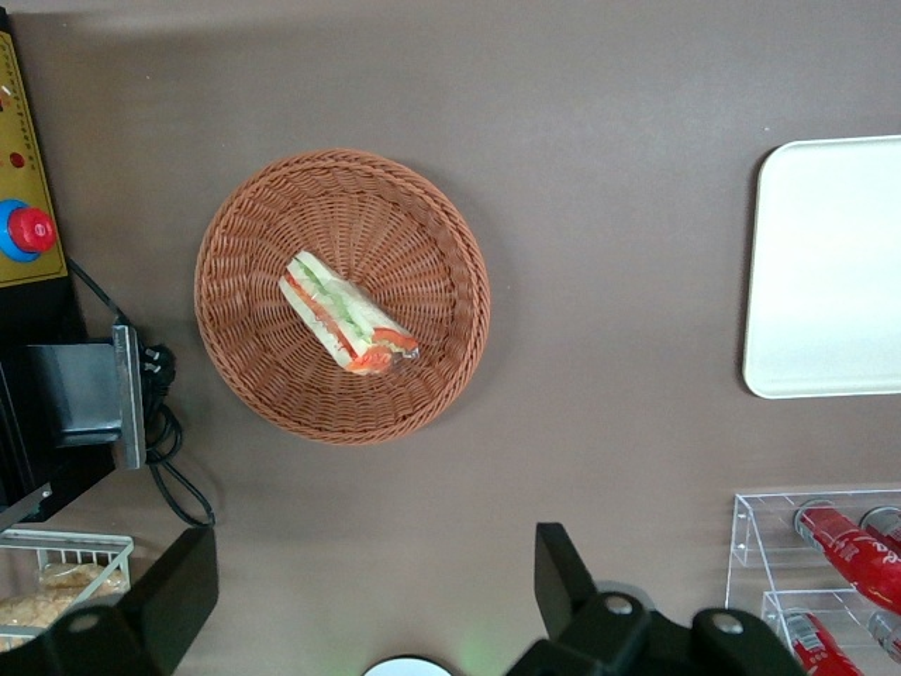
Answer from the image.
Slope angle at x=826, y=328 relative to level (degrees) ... 1
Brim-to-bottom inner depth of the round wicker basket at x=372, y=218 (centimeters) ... 4.3
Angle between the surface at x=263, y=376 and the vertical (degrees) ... 38
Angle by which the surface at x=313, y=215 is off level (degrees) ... 2
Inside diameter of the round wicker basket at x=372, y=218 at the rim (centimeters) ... 27.4
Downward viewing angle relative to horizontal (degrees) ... 76
